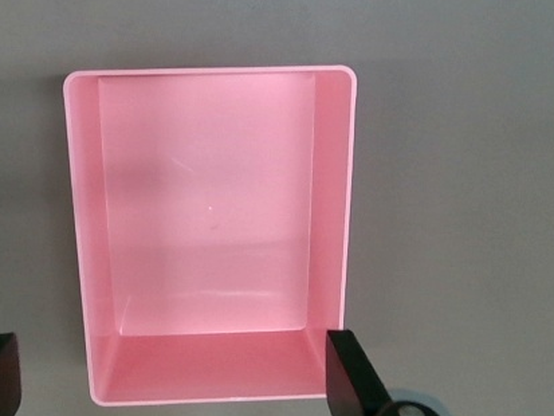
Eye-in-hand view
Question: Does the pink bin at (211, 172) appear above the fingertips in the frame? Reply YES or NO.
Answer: YES.

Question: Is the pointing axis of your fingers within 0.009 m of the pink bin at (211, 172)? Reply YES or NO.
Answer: NO.

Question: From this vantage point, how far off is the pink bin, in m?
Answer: 0.546 m.

